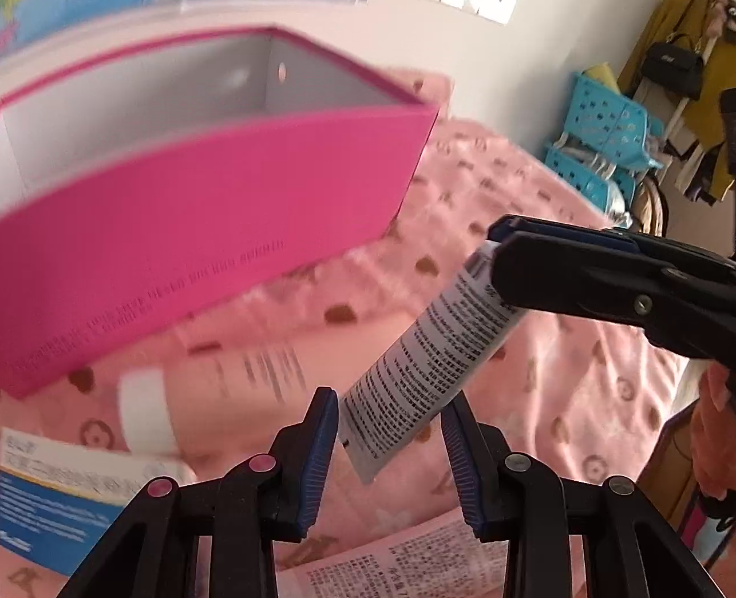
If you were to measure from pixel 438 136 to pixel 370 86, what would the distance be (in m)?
0.219

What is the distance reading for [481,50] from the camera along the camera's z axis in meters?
0.469

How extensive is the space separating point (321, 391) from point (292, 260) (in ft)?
0.392

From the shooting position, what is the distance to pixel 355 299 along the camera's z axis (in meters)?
0.218

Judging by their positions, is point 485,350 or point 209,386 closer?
point 485,350

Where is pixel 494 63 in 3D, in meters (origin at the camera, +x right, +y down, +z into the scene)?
(0.221, -0.431, 0.504)

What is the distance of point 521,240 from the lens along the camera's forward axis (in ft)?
0.250

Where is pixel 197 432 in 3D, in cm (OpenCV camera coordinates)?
(-7.0, 5.4, 12.4)

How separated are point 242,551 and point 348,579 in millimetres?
73

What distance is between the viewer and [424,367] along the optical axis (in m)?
0.100

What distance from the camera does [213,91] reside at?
297 millimetres

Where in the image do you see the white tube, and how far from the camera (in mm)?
[427,355], 99 mm

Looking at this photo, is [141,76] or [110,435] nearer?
[110,435]

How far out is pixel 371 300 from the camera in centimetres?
21.9

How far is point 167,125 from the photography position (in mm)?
291

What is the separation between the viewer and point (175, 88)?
0.266 metres

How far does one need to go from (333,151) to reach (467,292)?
112mm

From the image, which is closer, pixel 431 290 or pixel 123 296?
pixel 123 296
